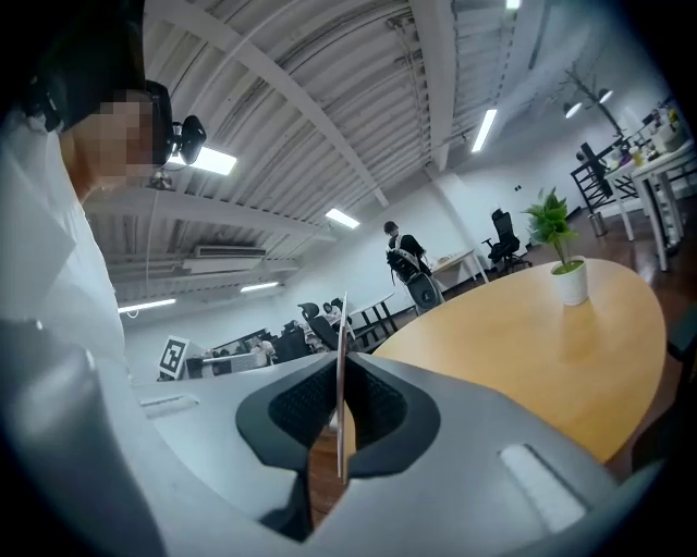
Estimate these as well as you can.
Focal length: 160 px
[request] Depth to the surface at 295,349, please. A rough figure will do.
[reply] The depth of the surface at 295,349 is 1.8m.
[request] Check which of the surface at 294,199 and the surface at 433,230 is farther from the camera.
[reply] As for the surface at 294,199 and the surface at 433,230, the farther away is the surface at 433,230.
[request] Estimate the camera's range to the surface at 459,343. A rough figure will do.
[reply] The camera depth at the surface at 459,343 is 0.5m.
